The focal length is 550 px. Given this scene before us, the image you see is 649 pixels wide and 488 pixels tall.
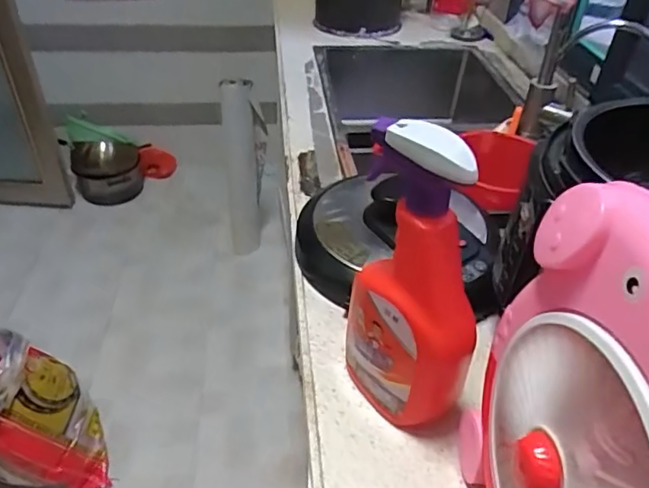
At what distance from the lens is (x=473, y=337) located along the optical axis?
483mm

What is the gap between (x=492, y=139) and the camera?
917mm

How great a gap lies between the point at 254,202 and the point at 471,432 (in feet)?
5.090

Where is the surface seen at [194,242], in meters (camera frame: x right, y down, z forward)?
(-0.491, -0.007, 2.064)

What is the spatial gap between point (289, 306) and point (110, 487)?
0.657m

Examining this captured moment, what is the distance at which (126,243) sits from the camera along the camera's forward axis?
2093 mm

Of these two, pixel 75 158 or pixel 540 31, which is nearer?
pixel 540 31

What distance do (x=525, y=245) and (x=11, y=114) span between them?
1916 millimetres

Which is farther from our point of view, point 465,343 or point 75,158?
point 75,158

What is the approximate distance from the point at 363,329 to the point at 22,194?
1.913m

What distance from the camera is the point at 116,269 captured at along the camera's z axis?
2079 mm

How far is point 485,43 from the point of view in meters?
1.292

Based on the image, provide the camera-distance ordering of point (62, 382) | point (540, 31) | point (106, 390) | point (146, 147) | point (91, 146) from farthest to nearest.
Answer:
point (146, 147), point (91, 146), point (106, 390), point (62, 382), point (540, 31)

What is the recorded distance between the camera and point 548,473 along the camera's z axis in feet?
1.052

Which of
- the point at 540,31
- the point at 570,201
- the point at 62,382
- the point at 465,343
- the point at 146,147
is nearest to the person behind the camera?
the point at 570,201

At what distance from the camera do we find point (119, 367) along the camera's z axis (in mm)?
1675

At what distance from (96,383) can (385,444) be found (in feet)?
4.381

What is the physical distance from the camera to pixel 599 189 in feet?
1.067

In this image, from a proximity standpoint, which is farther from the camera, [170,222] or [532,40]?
[170,222]

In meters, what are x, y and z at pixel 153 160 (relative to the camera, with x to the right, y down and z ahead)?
(-0.724, -0.353, 2.313)

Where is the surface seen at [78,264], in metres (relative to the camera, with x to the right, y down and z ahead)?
(-0.956, 0.082, 2.126)

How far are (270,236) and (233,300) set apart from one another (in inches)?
10.27

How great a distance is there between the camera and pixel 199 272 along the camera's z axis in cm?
198.6
